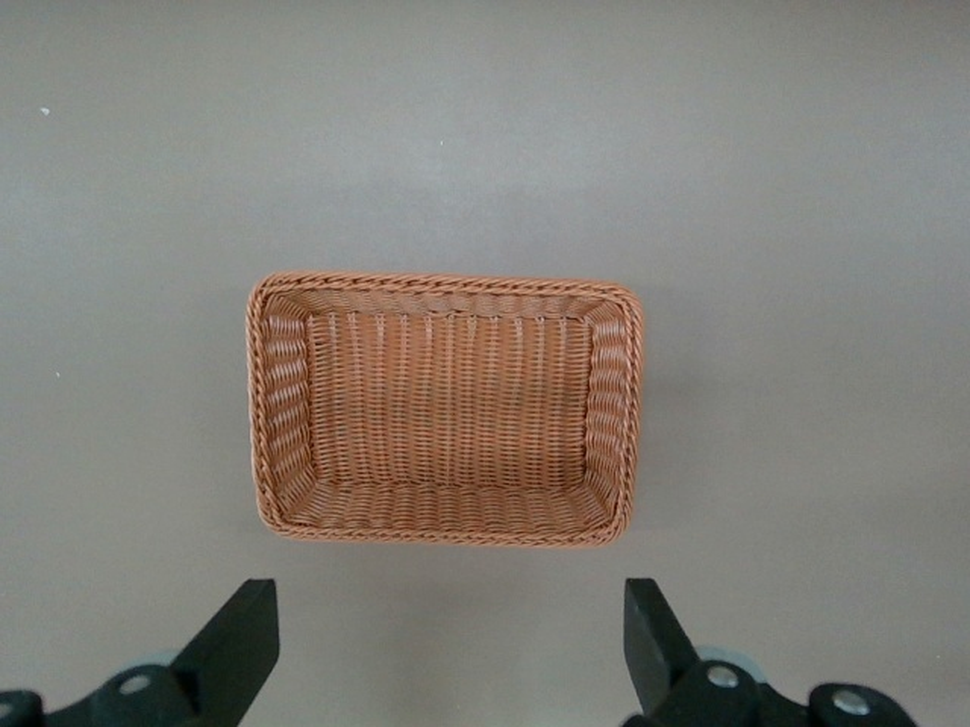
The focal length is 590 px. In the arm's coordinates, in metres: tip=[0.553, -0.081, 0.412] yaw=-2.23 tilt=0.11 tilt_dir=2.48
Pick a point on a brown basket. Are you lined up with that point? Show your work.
Brown basket: at (432, 408)
Where the gripper would land: (479, 350)
Offset right in the image: about -0.047 m
Offset up in the image: about -0.055 m
Image right, in the arm's axes = (cos(yaw), sin(yaw)) = (cos(-2.23), sin(-2.23)) = (-0.612, -0.790)
Image up, in the arm's axes = (-sin(yaw), cos(yaw)) = (0.790, -0.612)
Move = offset right * image right + offset up * image up = -0.047 * (-0.612, -0.790) + (-0.055) * (0.790, -0.612) = (-0.015, 0.071) m
Goal = tip + move = (0.553, -0.081) + (-0.015, 0.071) = (0.538, -0.010) m
Distance to move = sqrt((-0.015)^2 + 0.071^2) = 0.073 m
Lined up (within 0.02 m)? 0.073 >= 0.02, so no
